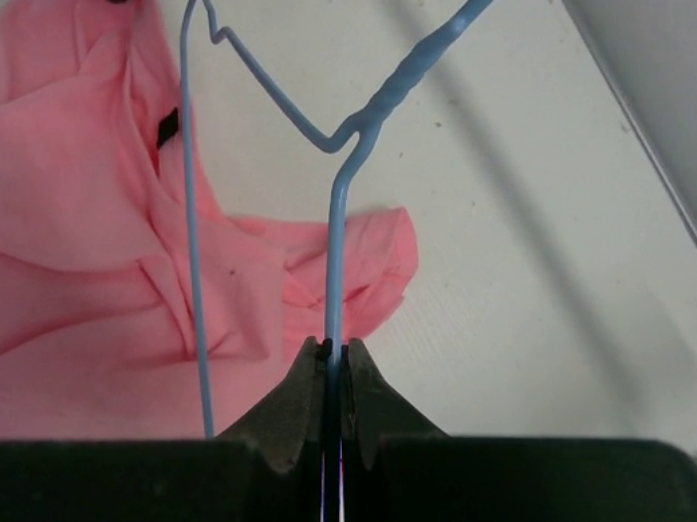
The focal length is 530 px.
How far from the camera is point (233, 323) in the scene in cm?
28.4

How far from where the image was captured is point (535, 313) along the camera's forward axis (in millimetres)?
436

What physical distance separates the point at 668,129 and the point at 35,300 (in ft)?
1.933

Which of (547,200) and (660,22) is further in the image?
(660,22)

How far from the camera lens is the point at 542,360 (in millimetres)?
430

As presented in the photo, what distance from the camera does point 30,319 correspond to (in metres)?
0.250

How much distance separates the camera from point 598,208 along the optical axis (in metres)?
0.484

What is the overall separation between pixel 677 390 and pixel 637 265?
12.0 cm

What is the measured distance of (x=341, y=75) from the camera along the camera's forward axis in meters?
0.403

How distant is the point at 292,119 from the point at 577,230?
0.887 feet

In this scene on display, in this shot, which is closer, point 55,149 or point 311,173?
point 55,149

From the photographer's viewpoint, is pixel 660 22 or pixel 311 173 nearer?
pixel 311 173

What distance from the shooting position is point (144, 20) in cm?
30.5

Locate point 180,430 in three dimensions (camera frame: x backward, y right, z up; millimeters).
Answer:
(-266, -86, -87)

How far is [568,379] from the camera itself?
17.22 inches

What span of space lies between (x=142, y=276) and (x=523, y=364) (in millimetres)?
297

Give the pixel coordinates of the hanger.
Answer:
(334, 242)

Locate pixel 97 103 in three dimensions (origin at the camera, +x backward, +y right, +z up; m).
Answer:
(-0.292, -0.141, 0.088)
